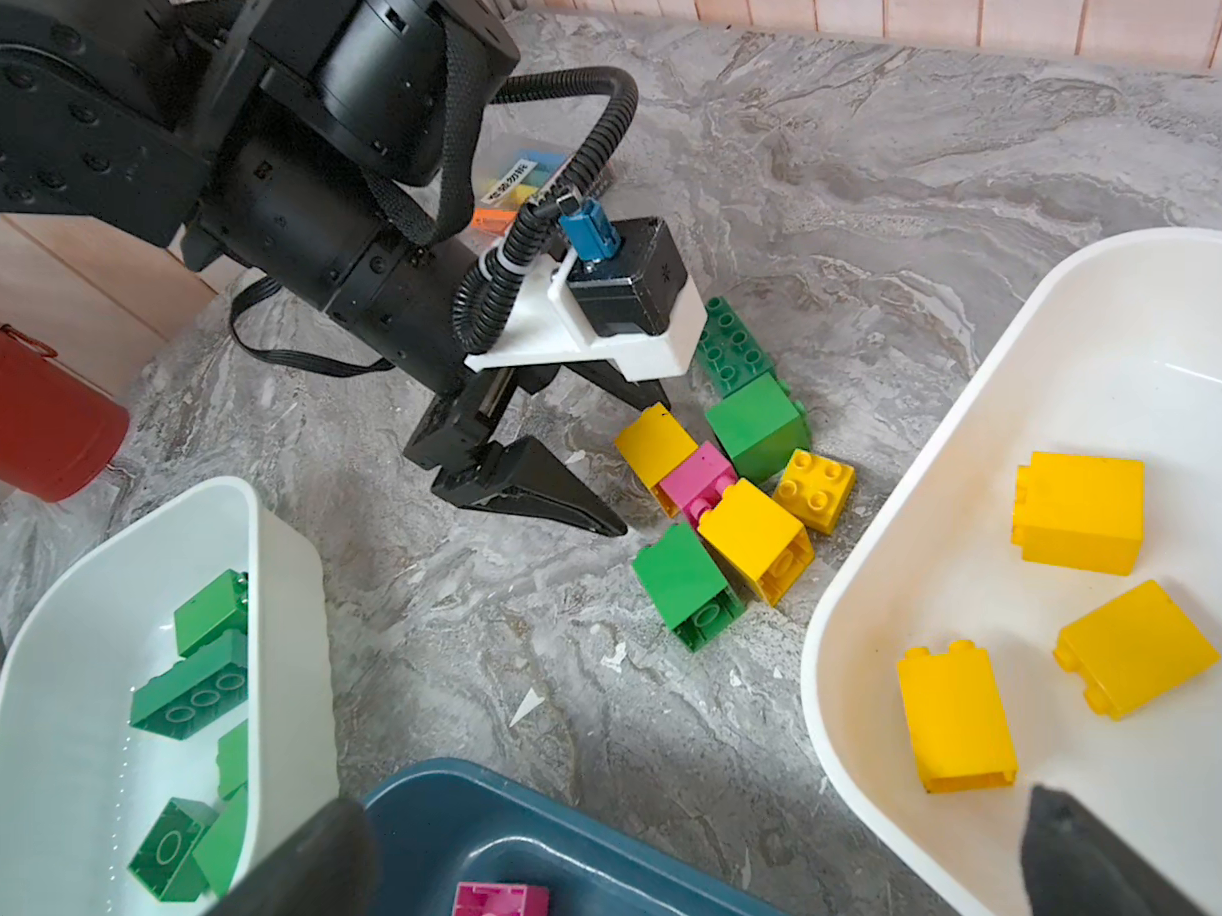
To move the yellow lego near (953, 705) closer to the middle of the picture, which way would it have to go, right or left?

left

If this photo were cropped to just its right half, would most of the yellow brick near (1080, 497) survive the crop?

yes

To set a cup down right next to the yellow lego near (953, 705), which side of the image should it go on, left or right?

right

